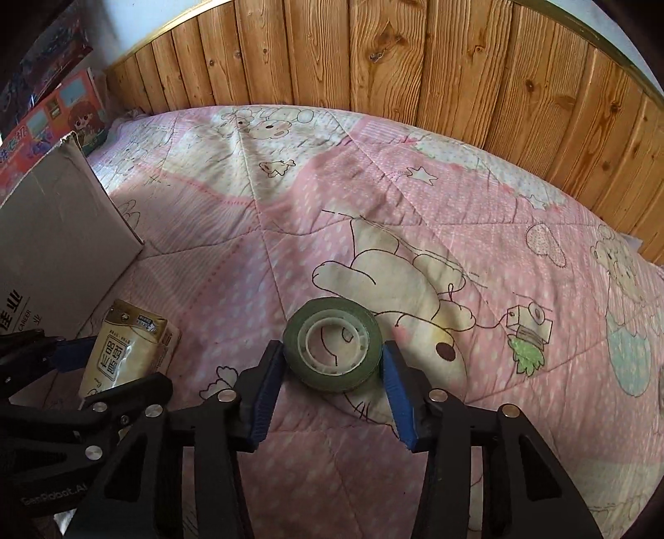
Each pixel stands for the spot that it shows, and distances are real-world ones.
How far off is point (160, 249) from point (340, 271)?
14.3 centimetres

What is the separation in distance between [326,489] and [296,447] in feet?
0.08

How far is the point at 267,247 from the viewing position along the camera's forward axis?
0.16 meters

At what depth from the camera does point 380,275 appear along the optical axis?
0.15 meters

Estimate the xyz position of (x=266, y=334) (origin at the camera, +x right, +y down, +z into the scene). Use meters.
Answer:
(-0.035, 0.028, 0.129)

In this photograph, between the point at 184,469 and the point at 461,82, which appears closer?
the point at 184,469

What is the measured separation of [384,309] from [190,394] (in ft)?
0.38

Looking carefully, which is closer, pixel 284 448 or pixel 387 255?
pixel 284 448

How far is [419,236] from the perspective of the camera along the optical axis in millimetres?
164

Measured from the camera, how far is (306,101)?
0.30 metres

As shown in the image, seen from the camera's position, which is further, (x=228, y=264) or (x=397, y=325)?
(x=228, y=264)

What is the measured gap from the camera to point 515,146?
0.707 feet

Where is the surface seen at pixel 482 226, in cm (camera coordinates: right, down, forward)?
(11.6, -4.3, 17.0)

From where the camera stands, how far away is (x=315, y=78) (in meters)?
0.26

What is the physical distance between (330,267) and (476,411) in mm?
110

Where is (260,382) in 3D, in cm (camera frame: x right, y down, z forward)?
(-2.6, 3.7, 8.6)

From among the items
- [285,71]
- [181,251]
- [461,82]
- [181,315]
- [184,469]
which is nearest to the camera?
[184,469]

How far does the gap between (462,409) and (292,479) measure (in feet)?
0.27

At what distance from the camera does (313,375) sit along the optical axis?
0.369 ft

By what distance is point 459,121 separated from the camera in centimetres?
23.3

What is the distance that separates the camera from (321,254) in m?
0.16

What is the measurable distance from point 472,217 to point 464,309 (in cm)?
8.5

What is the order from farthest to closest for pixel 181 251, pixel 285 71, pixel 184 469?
pixel 285 71, pixel 181 251, pixel 184 469
